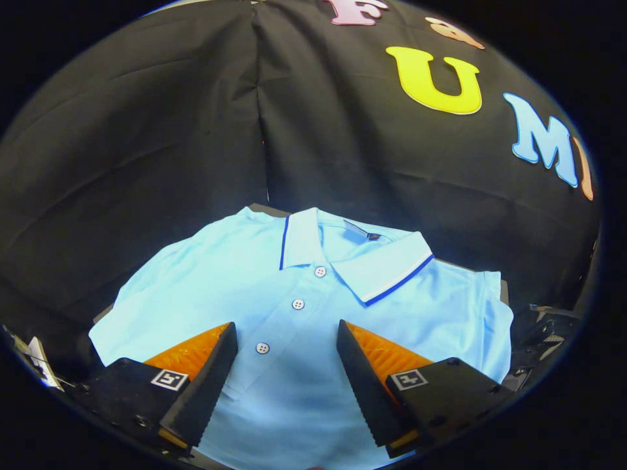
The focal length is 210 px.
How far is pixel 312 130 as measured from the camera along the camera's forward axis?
26.72 inches

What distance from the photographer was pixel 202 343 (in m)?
0.101

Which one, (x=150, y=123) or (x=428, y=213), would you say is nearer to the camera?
(x=150, y=123)

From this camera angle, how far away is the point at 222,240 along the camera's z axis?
246 mm

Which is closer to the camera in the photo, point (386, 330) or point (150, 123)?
point (386, 330)

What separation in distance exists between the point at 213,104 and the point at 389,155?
61.3 centimetres

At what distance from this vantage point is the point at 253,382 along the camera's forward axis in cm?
10.7

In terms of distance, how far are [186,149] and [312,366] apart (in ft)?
2.262

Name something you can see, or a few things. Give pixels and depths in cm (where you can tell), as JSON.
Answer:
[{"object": "collar", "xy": [355, 258]}, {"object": "light blue polo shirt", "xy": [313, 313], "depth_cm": 16.0}]

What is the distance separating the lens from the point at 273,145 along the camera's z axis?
737 mm

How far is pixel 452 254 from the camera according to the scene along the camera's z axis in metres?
0.722

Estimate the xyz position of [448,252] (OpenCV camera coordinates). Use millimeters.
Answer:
(539, 71, 727)

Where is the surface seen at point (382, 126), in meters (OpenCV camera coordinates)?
(0.239, -0.417, 0.604)

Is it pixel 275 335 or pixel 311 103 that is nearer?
pixel 275 335

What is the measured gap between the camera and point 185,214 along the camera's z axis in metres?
0.614

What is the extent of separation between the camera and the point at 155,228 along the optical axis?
1.796ft

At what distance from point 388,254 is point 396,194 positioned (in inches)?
23.69

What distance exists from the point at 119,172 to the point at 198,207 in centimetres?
31.3
